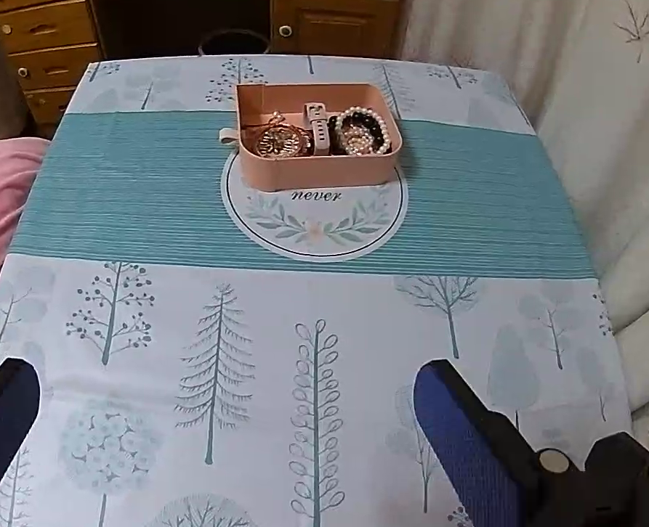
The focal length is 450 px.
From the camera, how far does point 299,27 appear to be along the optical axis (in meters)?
1.077

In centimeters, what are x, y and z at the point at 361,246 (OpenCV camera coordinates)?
(3.7, -1.7, 44.7)

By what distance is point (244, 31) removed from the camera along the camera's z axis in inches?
52.38

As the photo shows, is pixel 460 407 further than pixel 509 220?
No

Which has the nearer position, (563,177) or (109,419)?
(109,419)

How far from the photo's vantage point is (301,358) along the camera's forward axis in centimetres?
37.8

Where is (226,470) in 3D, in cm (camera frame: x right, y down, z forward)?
(-7.0, 16.4, 32.0)

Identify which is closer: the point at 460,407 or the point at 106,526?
the point at 460,407

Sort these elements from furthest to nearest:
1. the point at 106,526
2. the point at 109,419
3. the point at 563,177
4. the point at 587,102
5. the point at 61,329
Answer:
the point at 563,177
the point at 587,102
the point at 61,329
the point at 109,419
the point at 106,526

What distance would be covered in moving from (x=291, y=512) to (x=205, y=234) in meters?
0.273

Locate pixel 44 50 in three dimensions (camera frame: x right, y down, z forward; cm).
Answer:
(-79.7, -63.7, 101.9)

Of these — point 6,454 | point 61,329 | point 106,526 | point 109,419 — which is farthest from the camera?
point 61,329

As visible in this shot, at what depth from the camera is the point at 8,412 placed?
0.263ft

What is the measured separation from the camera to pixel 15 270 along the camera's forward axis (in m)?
0.381

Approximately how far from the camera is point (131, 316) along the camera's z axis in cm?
37.6

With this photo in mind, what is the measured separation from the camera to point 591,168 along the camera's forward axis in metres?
0.486

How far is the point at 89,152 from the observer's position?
0.475 meters

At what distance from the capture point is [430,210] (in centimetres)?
48.2

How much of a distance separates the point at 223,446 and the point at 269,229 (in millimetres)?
216

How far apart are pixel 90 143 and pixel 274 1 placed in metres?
0.761

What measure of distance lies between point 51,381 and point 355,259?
30.5 cm

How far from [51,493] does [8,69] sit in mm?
1438

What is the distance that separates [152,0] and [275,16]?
21.19 inches
